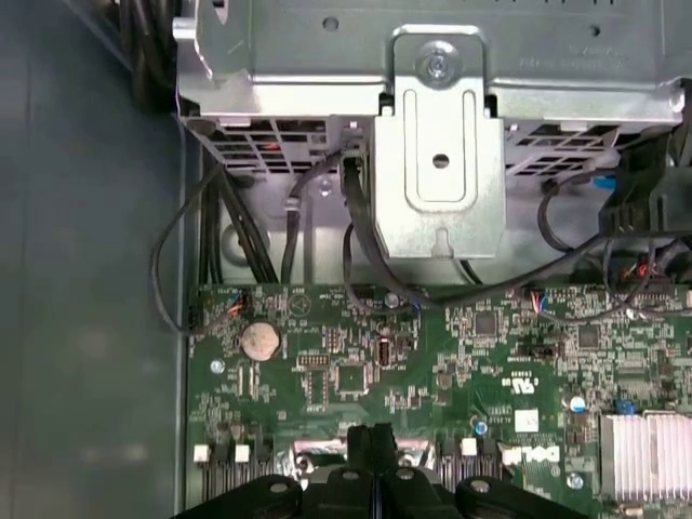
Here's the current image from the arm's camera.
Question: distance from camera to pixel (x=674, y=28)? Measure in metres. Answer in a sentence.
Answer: Pixel (x=674, y=28) lies at roughly 0.158 m from the camera.

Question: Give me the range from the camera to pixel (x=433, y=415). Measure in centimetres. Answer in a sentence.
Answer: Along the camera's viewing axis, pixel (x=433, y=415) is 23.5 cm out.

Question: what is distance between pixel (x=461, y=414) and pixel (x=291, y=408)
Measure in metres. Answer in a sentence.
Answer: The real-world distance between pixel (x=461, y=414) and pixel (x=291, y=408) is approximately 0.093 m.

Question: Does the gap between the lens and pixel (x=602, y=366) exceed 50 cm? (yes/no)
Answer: no

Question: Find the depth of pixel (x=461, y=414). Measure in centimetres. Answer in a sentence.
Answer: From the viewpoint of this photo, pixel (x=461, y=414) is 23.6 cm away.

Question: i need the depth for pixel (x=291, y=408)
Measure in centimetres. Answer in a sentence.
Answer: Pixel (x=291, y=408) appears at a camera distance of 23.3 cm.

